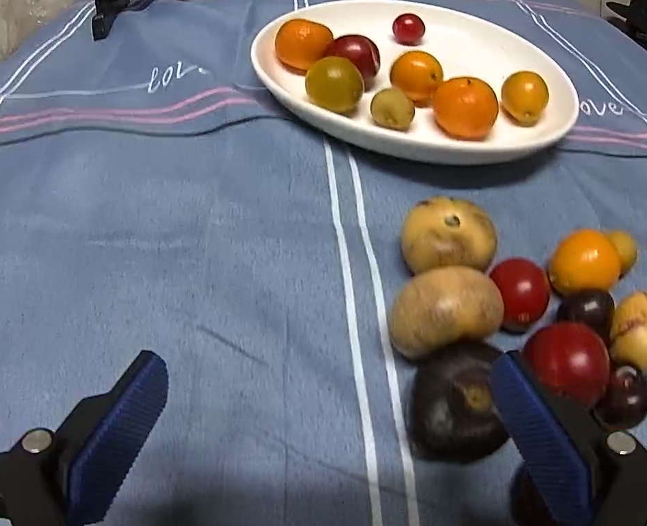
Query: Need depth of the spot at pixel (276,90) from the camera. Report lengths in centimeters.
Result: approx. 24.1 centimeters
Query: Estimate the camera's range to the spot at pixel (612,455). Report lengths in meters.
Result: approx. 0.063 meters
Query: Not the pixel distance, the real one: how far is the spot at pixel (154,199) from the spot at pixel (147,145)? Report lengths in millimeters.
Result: approx. 53 millimeters
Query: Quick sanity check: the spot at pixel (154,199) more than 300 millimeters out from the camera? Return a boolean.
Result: false
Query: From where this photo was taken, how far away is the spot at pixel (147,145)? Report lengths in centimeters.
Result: approx. 25.3 centimeters
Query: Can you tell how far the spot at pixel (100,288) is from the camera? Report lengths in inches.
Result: approx. 7.3 inches
